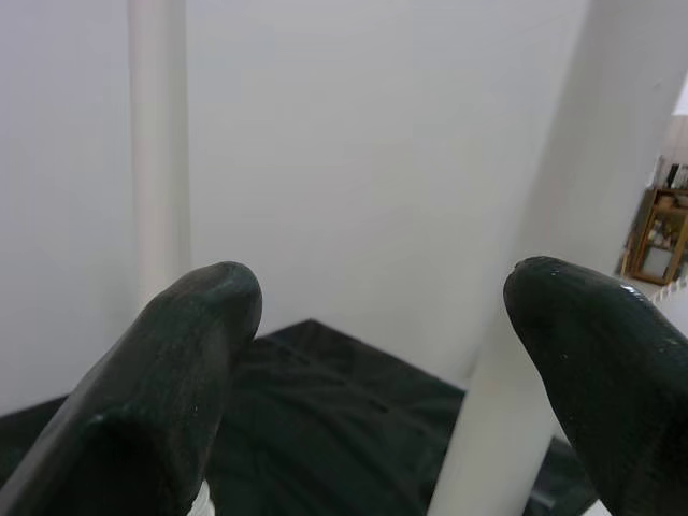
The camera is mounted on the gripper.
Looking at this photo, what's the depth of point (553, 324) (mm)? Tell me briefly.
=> Estimated at 80 mm.
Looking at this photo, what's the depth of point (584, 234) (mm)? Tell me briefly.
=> Estimated at 108 mm.
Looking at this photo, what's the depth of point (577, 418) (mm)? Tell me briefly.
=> Estimated at 73 mm.
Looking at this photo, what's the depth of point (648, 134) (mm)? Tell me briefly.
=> Estimated at 103 mm.
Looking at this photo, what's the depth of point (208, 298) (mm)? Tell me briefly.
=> Estimated at 75 mm.
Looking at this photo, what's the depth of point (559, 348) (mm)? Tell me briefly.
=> Estimated at 77 mm.
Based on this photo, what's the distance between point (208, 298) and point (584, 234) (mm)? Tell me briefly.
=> Straight line: 90 mm.
